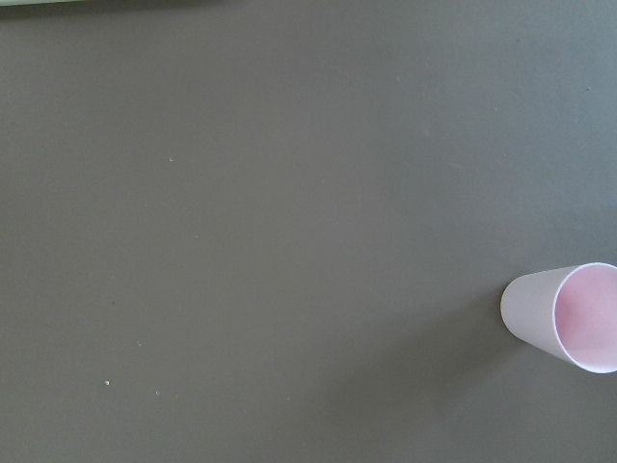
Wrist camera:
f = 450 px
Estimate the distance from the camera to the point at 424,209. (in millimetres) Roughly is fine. 384 millimetres
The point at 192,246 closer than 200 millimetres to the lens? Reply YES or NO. NO
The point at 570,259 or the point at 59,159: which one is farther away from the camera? the point at 570,259
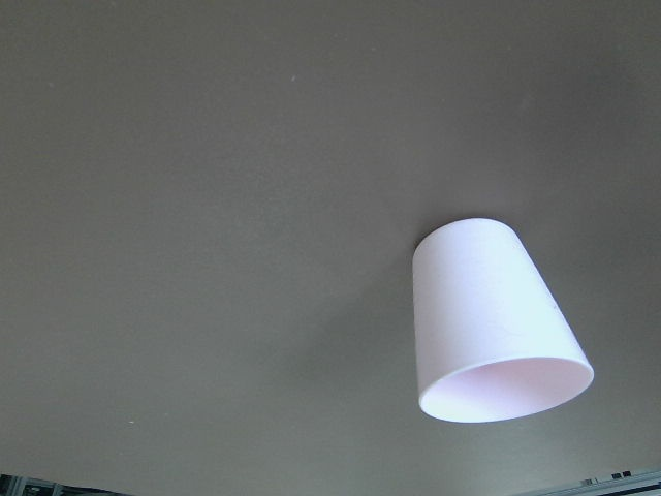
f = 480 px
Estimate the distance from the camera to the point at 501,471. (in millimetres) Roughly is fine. 655 millimetres
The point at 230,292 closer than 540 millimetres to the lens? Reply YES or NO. YES
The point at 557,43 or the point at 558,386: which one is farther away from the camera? the point at 558,386
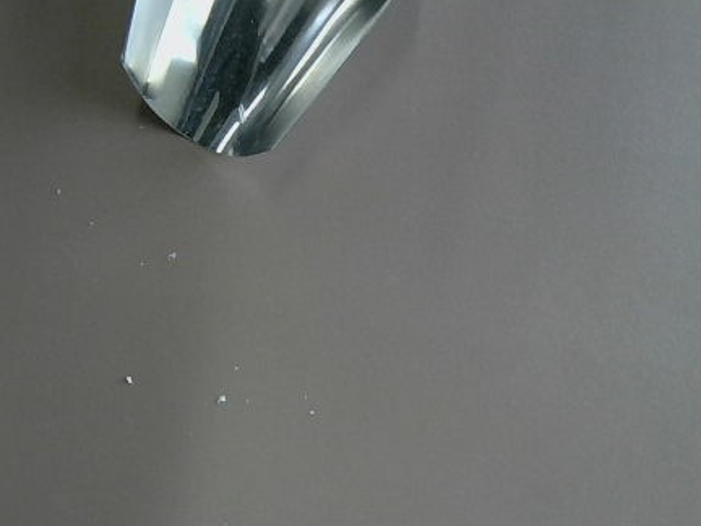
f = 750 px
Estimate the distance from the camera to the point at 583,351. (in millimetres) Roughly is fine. 313 millimetres
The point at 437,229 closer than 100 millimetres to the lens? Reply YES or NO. NO
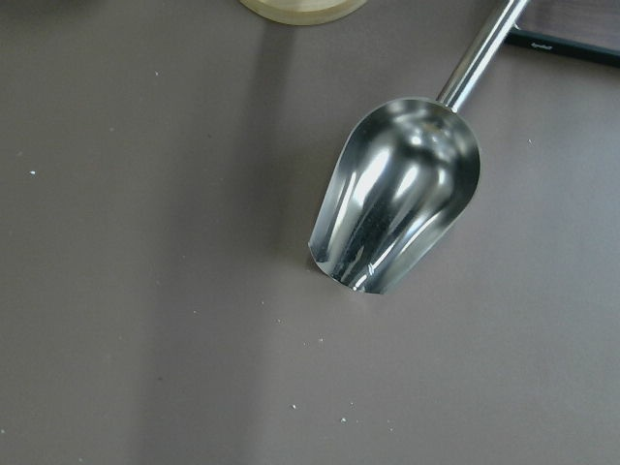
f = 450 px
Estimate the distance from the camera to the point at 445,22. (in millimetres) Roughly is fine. 357 millimetres
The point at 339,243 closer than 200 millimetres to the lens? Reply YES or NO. NO
